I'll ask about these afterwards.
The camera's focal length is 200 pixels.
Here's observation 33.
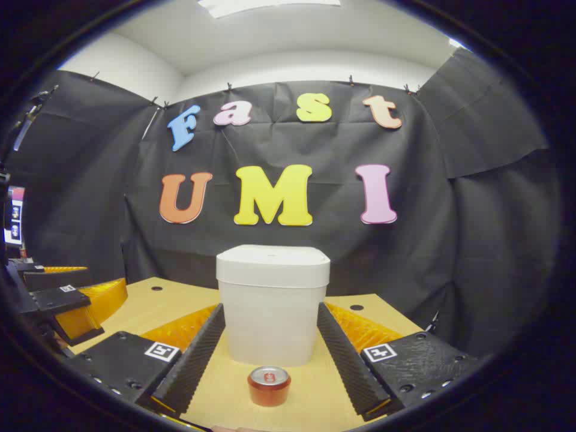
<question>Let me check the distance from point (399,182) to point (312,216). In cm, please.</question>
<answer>Close to 45 cm.</answer>
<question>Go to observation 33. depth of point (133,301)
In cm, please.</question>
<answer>Its depth is about 49 cm.</answer>
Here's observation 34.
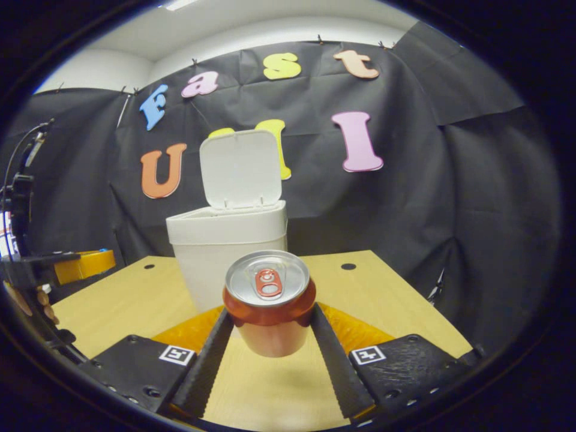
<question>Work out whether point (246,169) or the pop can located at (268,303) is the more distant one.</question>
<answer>I think point (246,169).</answer>
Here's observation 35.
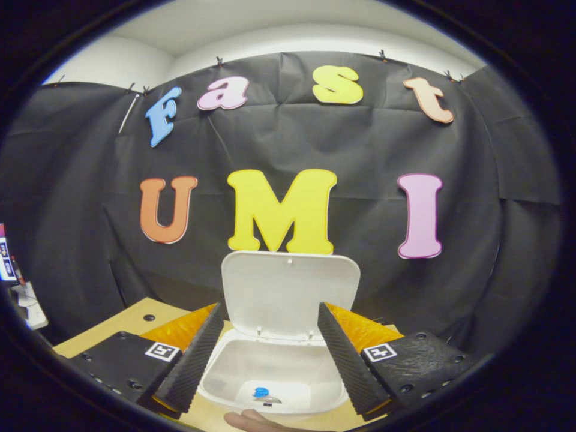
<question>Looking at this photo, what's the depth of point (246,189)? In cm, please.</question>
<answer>Around 62 cm.</answer>
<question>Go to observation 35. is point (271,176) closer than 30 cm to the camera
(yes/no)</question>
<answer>No.</answer>
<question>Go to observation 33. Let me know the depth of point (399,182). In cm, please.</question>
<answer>Around 76 cm.</answer>
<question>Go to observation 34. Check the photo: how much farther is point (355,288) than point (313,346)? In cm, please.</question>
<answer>About 21 cm.</answer>
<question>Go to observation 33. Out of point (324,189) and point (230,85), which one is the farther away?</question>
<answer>Point (230,85) is further.</answer>
